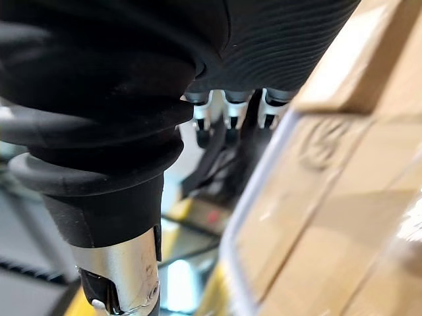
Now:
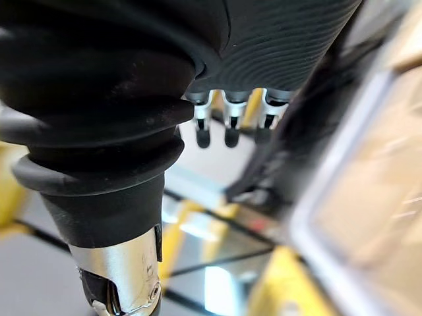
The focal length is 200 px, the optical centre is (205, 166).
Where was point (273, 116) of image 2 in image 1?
on the gripper
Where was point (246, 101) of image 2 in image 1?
on the gripper
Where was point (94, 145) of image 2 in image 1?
on the gripper
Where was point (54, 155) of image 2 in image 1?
on the gripper
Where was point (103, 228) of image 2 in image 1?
on the gripper
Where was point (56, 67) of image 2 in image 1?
on the gripper
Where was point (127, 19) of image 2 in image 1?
on the gripper
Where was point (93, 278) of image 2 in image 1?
on the gripper
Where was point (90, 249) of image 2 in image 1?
on the gripper
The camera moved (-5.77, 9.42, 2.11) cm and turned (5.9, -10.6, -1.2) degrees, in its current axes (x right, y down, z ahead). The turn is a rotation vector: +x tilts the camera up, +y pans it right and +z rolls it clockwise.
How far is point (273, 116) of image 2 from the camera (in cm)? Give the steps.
Match in image 1: it moves with the camera, so can't triangulate
Depth by eye ≈ 14.0 cm
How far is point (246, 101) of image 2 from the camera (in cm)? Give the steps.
Match in image 1: it moves with the camera, so can't triangulate
Depth by eye ≈ 13.8 cm
